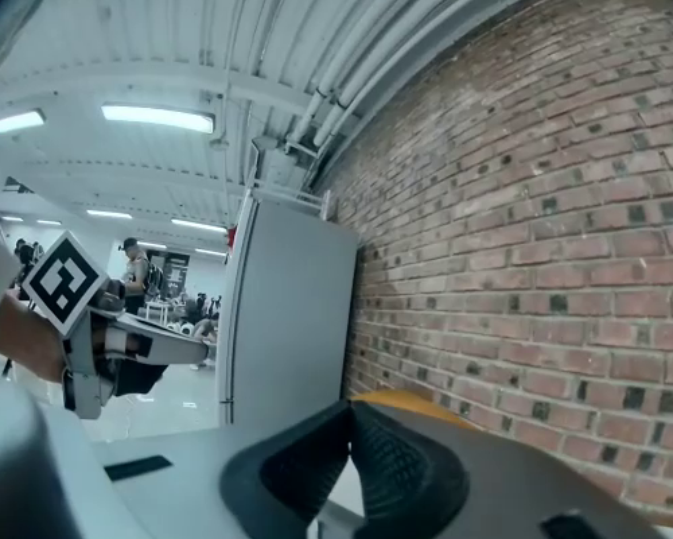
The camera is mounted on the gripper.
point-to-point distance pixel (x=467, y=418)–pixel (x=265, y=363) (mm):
739
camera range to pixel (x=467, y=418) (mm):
387
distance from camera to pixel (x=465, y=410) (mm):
404
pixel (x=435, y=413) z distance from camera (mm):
386
